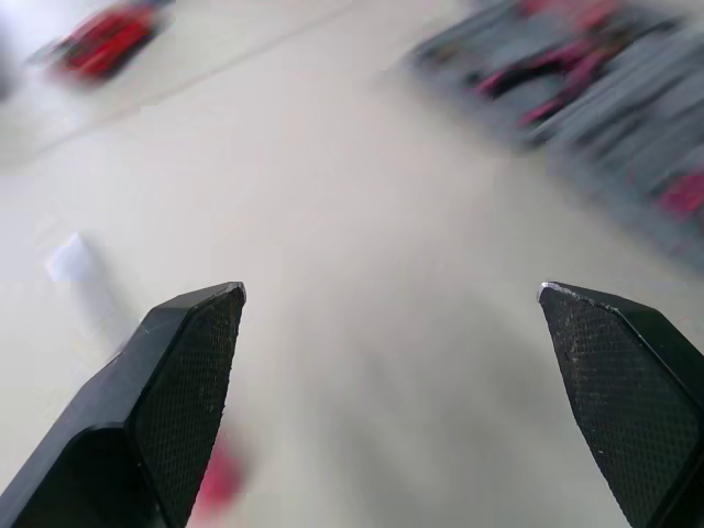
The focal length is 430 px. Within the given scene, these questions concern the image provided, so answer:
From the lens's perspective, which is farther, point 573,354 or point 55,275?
point 55,275

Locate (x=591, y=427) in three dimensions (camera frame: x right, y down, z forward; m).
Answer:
(0.045, 0.031, 0.079)

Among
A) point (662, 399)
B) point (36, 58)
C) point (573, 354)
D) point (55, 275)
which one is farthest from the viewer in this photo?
point (36, 58)

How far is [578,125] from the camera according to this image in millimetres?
272

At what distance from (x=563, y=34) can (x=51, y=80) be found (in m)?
0.41

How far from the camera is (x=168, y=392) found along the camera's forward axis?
0.06 meters

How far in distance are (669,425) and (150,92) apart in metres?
0.38

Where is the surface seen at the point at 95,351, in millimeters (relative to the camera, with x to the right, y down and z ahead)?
(-126, 45, 211)

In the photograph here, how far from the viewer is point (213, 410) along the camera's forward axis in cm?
8.1

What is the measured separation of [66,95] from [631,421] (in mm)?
414

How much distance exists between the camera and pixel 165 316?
7.2cm

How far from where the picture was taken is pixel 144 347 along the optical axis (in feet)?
0.21

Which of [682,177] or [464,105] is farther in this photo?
[464,105]

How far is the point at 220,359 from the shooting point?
0.09 metres

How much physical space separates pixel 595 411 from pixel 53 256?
276mm

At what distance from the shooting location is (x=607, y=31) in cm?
33.3

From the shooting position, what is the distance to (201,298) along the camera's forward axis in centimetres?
8.0

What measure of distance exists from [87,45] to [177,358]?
378mm

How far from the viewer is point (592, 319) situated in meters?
0.08

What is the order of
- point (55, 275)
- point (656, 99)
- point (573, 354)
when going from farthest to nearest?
1. point (656, 99)
2. point (55, 275)
3. point (573, 354)

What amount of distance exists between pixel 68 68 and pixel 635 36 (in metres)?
0.44

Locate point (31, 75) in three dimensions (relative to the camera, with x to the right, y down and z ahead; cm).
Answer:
(-26.3, -15.2, 35.6)

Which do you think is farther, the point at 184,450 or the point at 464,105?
the point at 464,105
